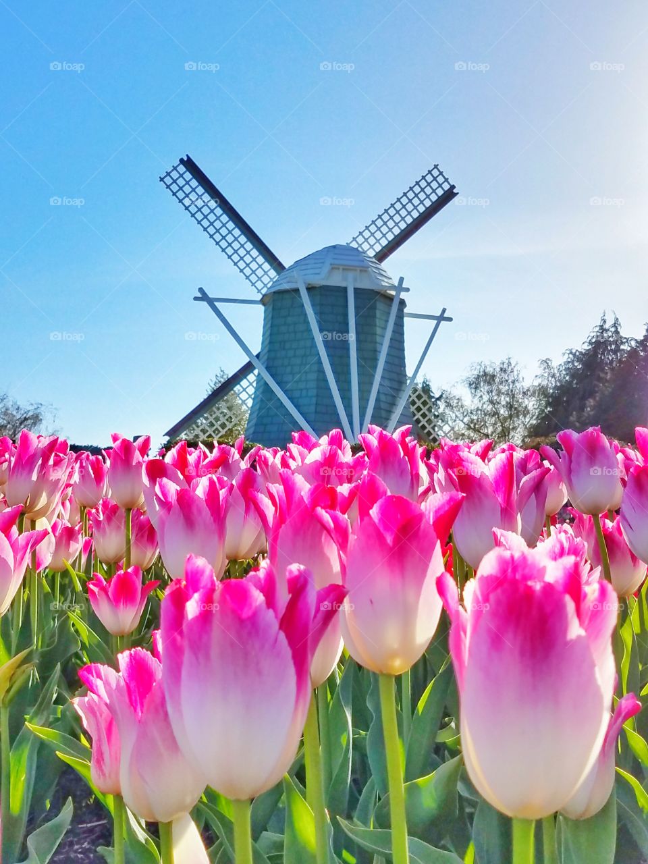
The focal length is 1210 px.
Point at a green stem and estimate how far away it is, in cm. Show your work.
Pixel: (324, 734)
Edges: (322, 684), (327, 788)
Apparent size = sqrt((327 - 322)^2 + (788 - 684)^2) = 104 px
True size ≈ 4.2 cm
Distance from the camera = focal length * true size / apparent size = 1210 * 4.2 / 104 = 48.9 cm
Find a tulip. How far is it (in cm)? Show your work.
Pixel: (530, 678)
Edges: (530, 551), (533, 817)
Apparent size = sqrt((533 - 530)^2 + (817 - 551)^2) = 266 px
True size ≈ 6.9 cm
Distance from the camera = focal length * true size / apparent size = 1210 * 6.9 / 266 = 31.4 cm
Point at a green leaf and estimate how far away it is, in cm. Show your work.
Pixel: (426, 723)
Edges: (410, 779), (447, 657)
Apparent size = sqrt((447 - 410)^2 + (779 - 657)^2) = 127 px
True size ≈ 5.4 cm
Distance from the camera = focal length * true size / apparent size = 1210 * 5.4 / 127 = 51.4 cm
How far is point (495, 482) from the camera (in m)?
0.509
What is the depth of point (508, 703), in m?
0.312
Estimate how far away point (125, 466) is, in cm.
74.4
